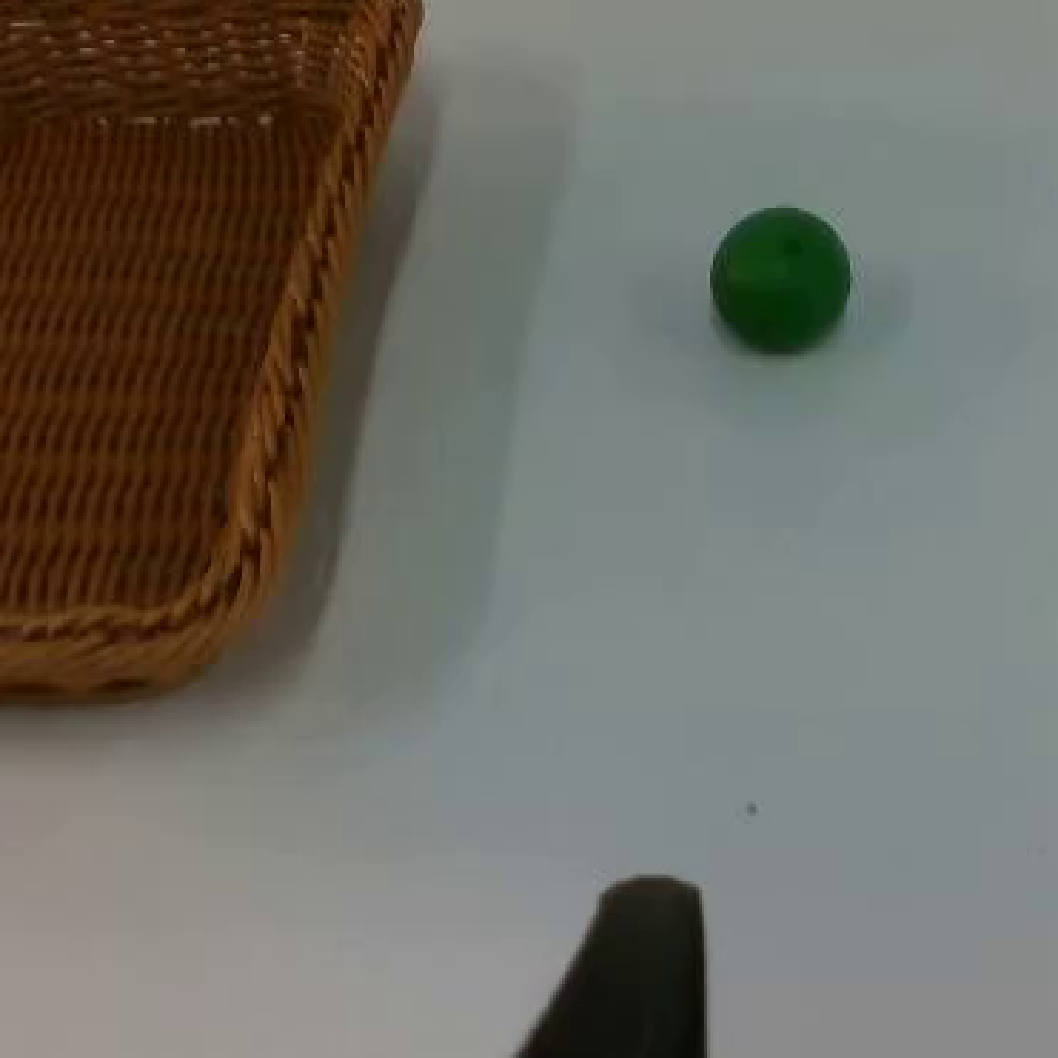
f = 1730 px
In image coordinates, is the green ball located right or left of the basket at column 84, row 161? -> right
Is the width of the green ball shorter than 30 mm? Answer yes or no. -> no
